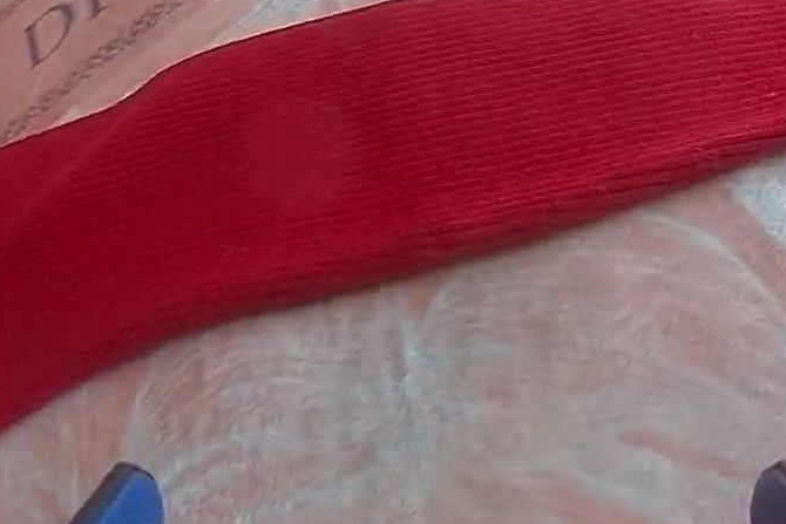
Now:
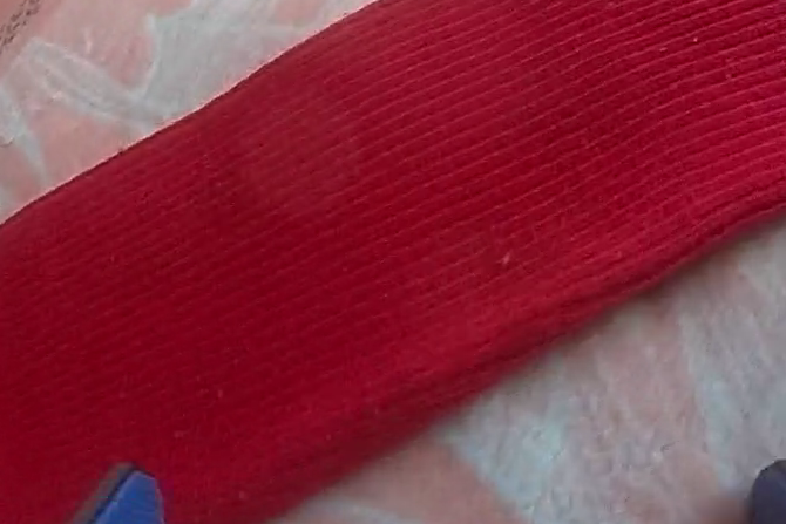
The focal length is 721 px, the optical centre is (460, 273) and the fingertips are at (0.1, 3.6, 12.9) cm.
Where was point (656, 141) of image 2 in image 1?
out of view
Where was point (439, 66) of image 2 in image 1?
out of view
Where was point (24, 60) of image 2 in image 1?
out of view
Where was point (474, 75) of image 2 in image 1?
[749, 0]
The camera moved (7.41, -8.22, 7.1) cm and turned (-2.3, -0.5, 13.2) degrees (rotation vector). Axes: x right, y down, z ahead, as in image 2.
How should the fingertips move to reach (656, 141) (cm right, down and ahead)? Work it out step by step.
Same point in image 1: out of view, so can't triangulate
Depth by eye ≈ 12.9 cm
Right of the camera ≈ 3.6 cm
Down from the camera ≈ -2.5 cm
From the fingertips = (right, down, depth) - fingertips = (3.6, -2.5, 12.9) - (0.1, 3.6, 12.9) = (3.5, -6.1, 0.0) cm
Between the fingers? no
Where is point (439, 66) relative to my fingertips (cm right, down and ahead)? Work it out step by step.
Same point in image 1: out of view, so can't triangulate
Depth by eye ≈ 14.8 cm
Right of the camera ≈ -0.4 cm
Down from the camera ≈ -4.4 cm
From the fingertips = (right, down, depth) - fingertips = (-0.4, -4.4, 14.8) - (0.1, 3.6, 12.9) = (-0.5, -8.0, 1.9) cm
Between the fingers? no
